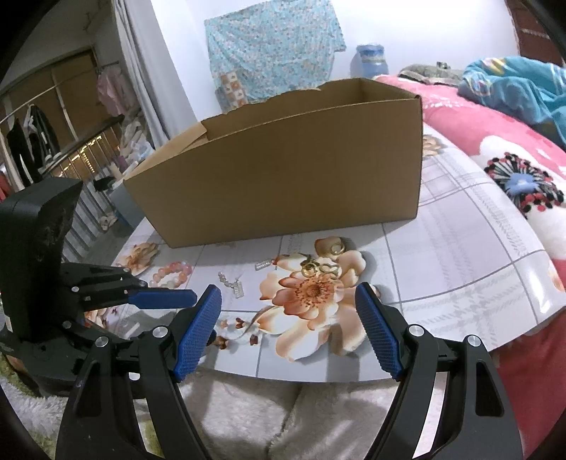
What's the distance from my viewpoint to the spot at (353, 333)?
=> 12.9 centimetres from the camera.
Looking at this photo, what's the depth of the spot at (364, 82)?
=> Around 24.9 centimetres.
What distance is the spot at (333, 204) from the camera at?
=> Around 18.3 centimetres.
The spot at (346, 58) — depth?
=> It's about 148.2 centimetres away.
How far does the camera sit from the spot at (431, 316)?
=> Close to 11.6 centimetres.
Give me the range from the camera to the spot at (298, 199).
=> Roughly 18.3 centimetres.
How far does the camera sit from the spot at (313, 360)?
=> It's roughly 12.4 centimetres from the lens.
